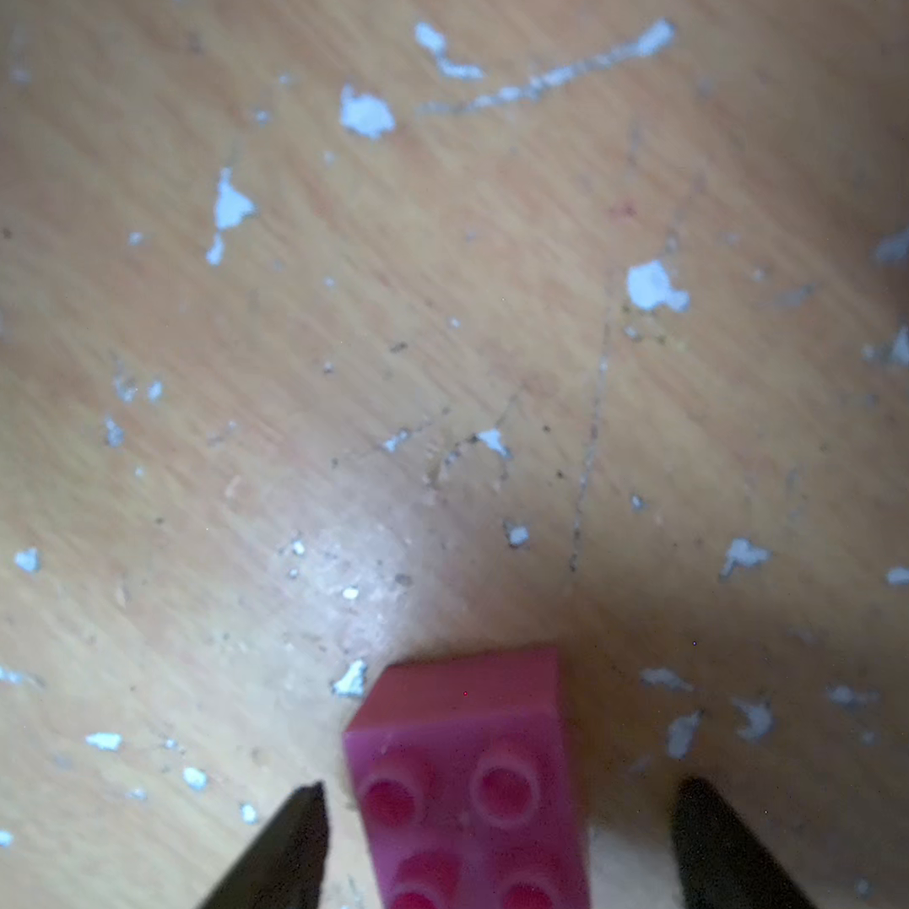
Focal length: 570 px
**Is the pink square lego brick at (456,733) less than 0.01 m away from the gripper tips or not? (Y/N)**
N

